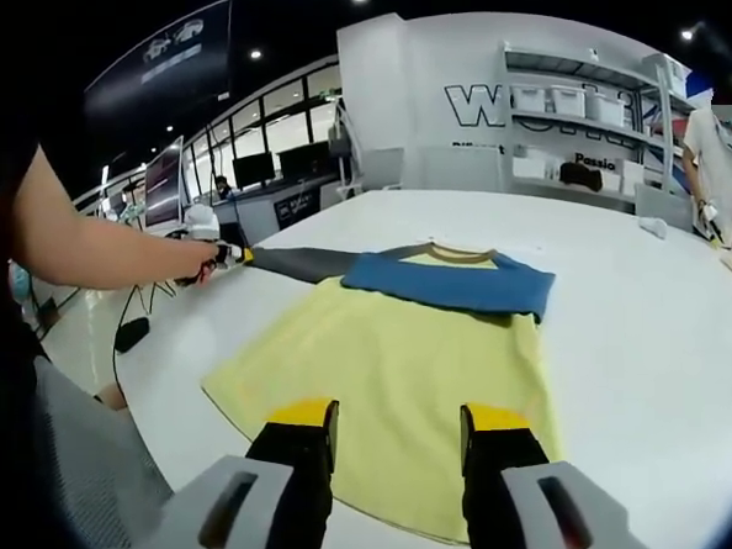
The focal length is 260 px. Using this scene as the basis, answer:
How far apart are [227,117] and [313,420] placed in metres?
5.897

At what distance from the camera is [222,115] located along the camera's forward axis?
396.2 cm

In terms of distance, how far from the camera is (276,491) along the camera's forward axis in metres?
0.044

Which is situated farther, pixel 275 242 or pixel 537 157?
pixel 537 157

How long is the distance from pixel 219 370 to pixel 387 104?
264.7 centimetres

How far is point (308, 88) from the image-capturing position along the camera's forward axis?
10.282ft

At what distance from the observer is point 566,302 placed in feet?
0.899

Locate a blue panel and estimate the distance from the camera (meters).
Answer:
(452, 285), 0.346 meters

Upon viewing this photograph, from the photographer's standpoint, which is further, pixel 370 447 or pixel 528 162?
pixel 528 162

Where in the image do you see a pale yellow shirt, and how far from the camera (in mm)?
[397, 371], 235 mm

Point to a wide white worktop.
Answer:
(643,334)

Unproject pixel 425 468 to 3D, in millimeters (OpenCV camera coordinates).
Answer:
(40, 137, 144)

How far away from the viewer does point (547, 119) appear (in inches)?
54.39

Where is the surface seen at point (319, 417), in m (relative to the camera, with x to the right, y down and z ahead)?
(-0.018, 0.053, 0.086)

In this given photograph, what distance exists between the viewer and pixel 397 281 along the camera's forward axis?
37.6 cm

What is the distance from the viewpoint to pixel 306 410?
0.091 metres

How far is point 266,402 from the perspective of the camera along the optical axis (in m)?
0.218

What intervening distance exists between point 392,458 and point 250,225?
2.442m

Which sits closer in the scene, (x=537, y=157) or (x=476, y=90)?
(x=537, y=157)

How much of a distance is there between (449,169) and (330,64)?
9.986 ft
